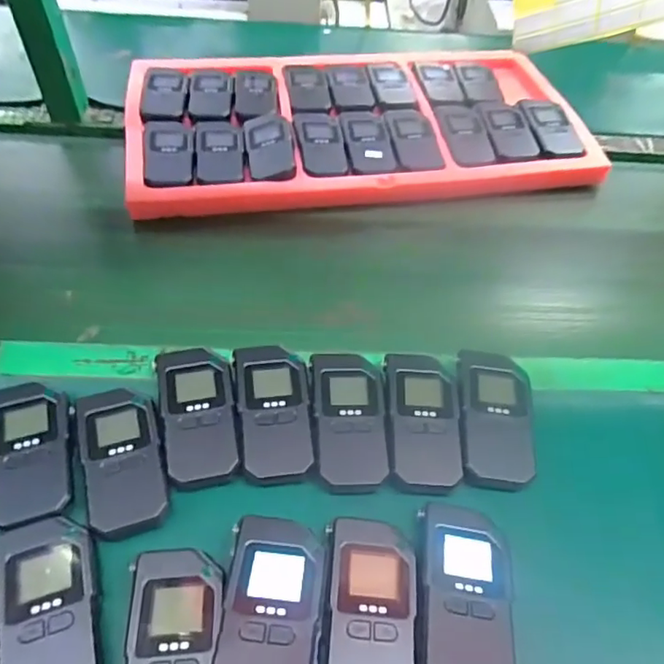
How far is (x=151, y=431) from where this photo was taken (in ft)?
1.373

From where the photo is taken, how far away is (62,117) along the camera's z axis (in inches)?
27.49

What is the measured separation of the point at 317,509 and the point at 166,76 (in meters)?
0.607

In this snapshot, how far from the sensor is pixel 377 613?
0.345 meters

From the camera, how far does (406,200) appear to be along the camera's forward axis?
2.131 ft

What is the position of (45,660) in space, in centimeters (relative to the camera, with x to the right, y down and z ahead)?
(-16.5, 18.9, 31.8)

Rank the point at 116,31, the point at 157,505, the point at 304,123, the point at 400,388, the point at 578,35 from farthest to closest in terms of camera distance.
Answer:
1. the point at 116,31
2. the point at 304,123
3. the point at 400,388
4. the point at 157,505
5. the point at 578,35

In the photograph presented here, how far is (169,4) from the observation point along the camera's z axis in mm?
925

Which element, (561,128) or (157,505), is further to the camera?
(561,128)

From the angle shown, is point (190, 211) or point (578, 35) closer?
point (578, 35)

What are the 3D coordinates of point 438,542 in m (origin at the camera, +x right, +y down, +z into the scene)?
(0.072, 0.142, 0.374)

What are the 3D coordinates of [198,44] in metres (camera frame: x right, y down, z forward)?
(-0.251, -0.539, 1.037)

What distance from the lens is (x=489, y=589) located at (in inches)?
13.90

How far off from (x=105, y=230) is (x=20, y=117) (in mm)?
173

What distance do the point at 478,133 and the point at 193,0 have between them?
55.9cm

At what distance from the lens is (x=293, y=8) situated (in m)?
0.913

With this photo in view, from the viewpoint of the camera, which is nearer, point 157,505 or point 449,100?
point 157,505

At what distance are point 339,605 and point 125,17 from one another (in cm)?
102.2

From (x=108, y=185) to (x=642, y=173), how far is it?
68.1 centimetres

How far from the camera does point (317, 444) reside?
0.421 meters

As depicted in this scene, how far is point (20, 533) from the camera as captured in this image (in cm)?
36.9

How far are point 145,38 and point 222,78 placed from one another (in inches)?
14.56

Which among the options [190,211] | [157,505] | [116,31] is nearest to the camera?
[157,505]
